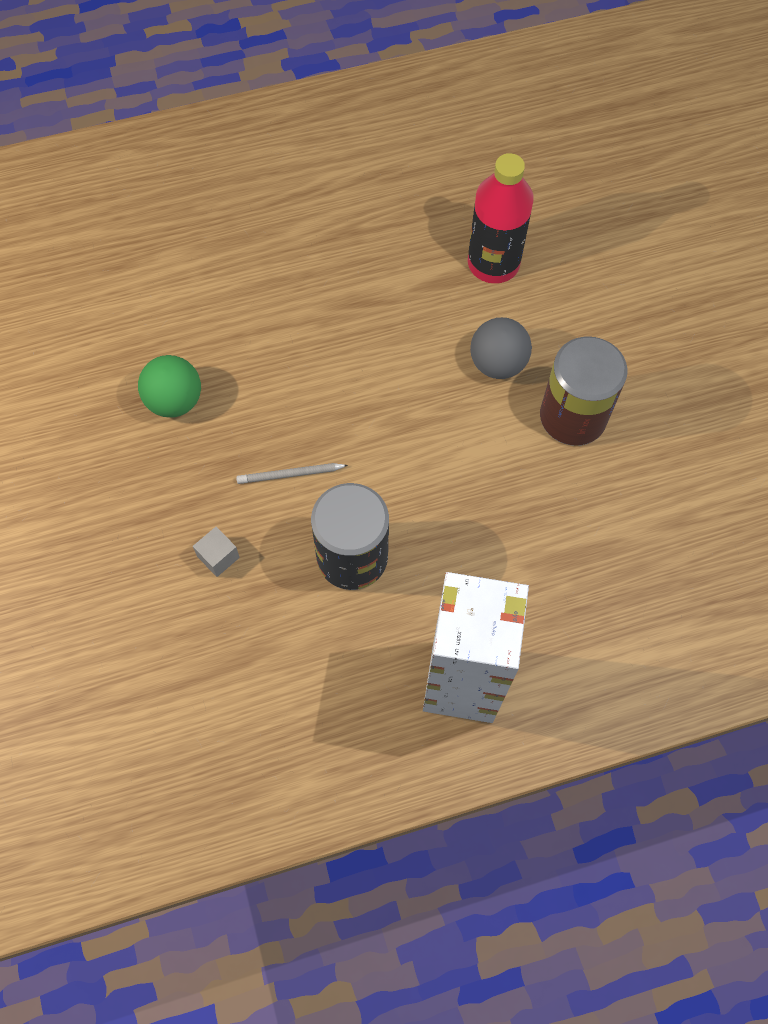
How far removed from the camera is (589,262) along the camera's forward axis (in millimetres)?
1274

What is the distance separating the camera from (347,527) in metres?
1.025

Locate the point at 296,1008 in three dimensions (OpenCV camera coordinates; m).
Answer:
(-0.130, 0.738, 1.619)

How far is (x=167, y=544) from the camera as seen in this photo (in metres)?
1.135

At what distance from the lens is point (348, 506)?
3.390 ft

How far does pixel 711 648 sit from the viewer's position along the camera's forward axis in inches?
43.14

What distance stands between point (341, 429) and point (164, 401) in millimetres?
191

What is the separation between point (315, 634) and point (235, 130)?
2.146ft

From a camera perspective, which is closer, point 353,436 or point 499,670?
point 499,670

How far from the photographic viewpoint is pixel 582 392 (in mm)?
1082

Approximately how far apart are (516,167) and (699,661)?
0.535 m

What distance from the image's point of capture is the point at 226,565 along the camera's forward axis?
1117mm

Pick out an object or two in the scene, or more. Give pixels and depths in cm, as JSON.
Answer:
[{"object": "block", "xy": [216, 551], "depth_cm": 109.9}, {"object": "can", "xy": [582, 390], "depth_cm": 108.3}]

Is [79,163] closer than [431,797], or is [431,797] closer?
[431,797]

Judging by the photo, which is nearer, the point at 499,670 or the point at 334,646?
the point at 499,670

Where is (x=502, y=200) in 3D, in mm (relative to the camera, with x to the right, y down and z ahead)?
(124, -326, 1142)

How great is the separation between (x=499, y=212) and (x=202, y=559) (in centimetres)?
47.8

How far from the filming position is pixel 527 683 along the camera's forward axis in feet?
3.546
